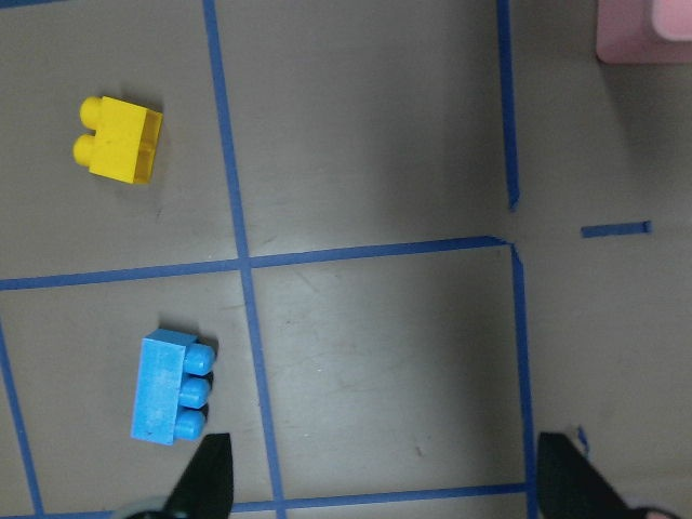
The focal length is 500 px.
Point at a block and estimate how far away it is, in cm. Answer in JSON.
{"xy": [171, 395], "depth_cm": 43.9}
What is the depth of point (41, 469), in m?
0.490
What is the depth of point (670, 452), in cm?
46.6
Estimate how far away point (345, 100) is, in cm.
42.7
